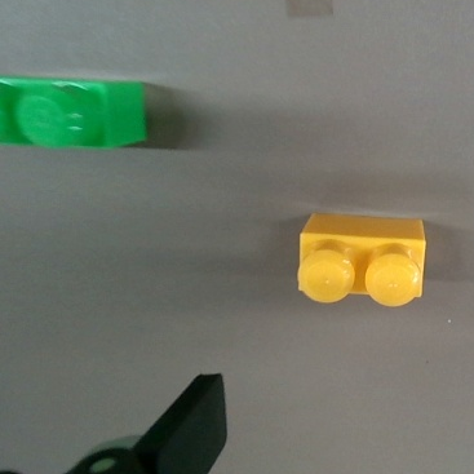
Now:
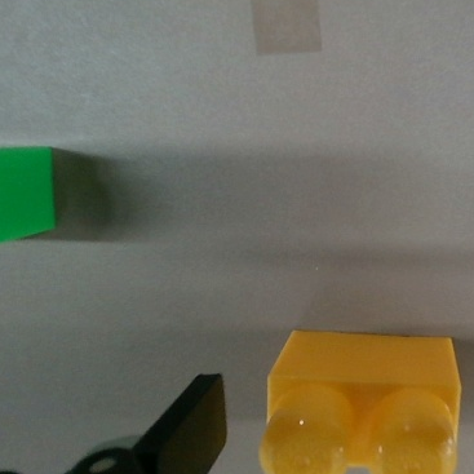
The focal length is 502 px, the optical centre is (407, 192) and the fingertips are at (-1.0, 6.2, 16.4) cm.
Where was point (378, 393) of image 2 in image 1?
[371, 247]
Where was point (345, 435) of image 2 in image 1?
[350, 269]
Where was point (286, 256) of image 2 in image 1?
[308, 161]
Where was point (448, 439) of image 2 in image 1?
[415, 273]
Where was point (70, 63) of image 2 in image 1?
[154, 22]
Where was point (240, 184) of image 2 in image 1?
[276, 110]
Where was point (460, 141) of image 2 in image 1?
[430, 81]
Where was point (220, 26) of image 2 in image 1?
out of view
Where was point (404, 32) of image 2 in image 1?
[392, 4]
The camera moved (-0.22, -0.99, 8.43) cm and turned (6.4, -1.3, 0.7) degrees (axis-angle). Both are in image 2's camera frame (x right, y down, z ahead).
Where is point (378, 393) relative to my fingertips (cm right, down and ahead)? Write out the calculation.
In image 1: (371, 247)
Lens distortion: small
Corrected for the turn = (371, 247) rotated by (-6.4, 1.3, -0.7) degrees = (383, 305)
Shift in y = 305 - 393 = -88 px
Pixels from centre = 305 - 192 = 113 px
Depth = (focal length × move down - pixels from centre × move ahead) / shift = (502 × (-0.99) - 113 × 8.43) / (-88) = (-496.98 - 952.59) / (-88) = -1449.57 / (-88) = 16.5 cm
Right of the camera = (x - centre x) × depth / focal length = (378 - 407) × 16.5 / 502 = -1.0 cm
Down from the camera = (y - centre y) × depth / focal length = (393 - 192) × 16.5 / 502 = 6.6 cm
Offset = (right, down, depth) - fingertips = (-1.0, 6.6, 16.5) - (-1.0, 6.2, 16.4) = (0.0, 0.4, 0.1) cm
Between the fingers? yes
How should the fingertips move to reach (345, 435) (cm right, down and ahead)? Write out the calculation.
In image 1: (350, 269)
Lens distortion: small
Corrected for the turn = (350, 269) rotated by (-6.4, 1.3, -0.7) degrees = (362, 328)
Shift in y = 328 - 435 = -107 px
Pixels from centre = 328 - 192 = 136 px
Depth = (focal length × move down - pixels from centre × move ahead) / shift = (502 × (-0.99) - 136 × 8.43) / (-107) = (-496.98 - 1146.48) / (-107) = -1643.46 / (-107) = 15.4 cm
Right of the camera = (x - centre x) × depth / focal length = (345 - 407) × 15.4 / 502 = -1.9 cm
Down from the camera = (y - centre y) × depth / focal length = (435 - 192) × 15.4 / 502 = 7.5 cm
Offset = (right, down, depth) - fingertips = (-1.9, 7.5, 15.4) - (-1.0, 6.2, 16.4) = (-0.9, 1.3, -1.0) cm
Between the fingers? maybe
